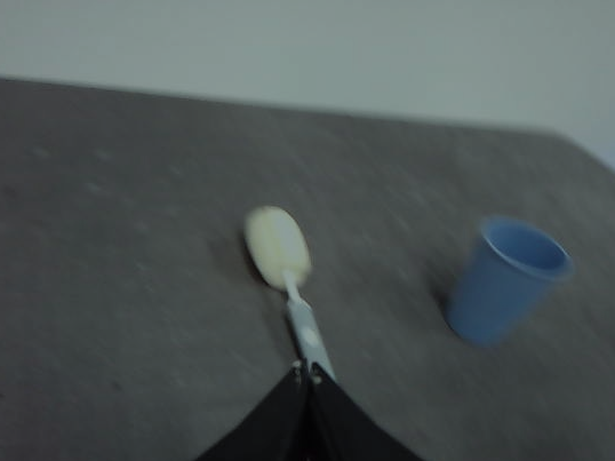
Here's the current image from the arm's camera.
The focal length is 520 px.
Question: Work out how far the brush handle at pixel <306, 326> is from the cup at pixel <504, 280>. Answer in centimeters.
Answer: 17.7

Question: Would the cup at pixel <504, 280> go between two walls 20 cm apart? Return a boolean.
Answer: true

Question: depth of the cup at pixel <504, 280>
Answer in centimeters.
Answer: 45.2

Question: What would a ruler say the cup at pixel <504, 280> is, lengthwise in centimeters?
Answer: 12.3

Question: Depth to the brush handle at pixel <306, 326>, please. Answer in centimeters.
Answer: 43.8

